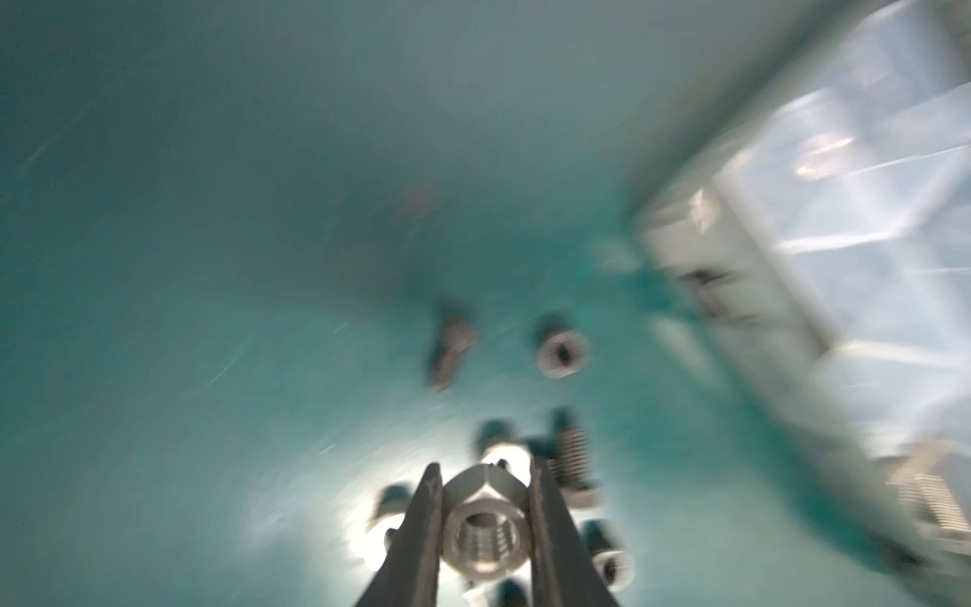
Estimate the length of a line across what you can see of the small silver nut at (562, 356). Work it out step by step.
Actual size ≈ 2.3 cm
Edges: (562, 329), (562, 377)
Apparent size = 377 − 329 = 48 px
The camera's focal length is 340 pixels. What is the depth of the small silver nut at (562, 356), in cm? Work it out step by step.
Depth = focal length × actual size ÷ apparent size = 340 × 2.3 ÷ 48 = 16.3 cm
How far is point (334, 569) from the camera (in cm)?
16.4
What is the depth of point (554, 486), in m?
0.078
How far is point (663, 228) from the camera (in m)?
0.165
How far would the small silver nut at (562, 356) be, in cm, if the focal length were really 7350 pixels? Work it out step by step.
Depth = focal length × actual size ÷ apparent size = 7350 × 2.3 ÷ 48 = 352.2 cm
